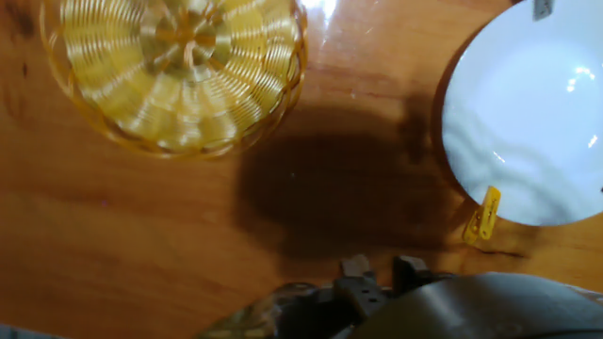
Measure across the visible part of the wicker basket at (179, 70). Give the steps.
Physical span ~ 21.2 cm
Edges: (57, 78), (302, 78)
Span in pixels = 302 - 57 = 245 px
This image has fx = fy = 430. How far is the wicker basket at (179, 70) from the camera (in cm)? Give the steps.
Distance = focal length * physical span / span in pixels = 430 * 21.2 / 245 = 37.2 cm
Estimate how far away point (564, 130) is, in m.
0.401
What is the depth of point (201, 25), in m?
0.372
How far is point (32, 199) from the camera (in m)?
0.429
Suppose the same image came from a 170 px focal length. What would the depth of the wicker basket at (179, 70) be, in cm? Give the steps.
Distance = focal length * physical span / span in pixels = 170 * 21.2 / 245 = 14.7 cm
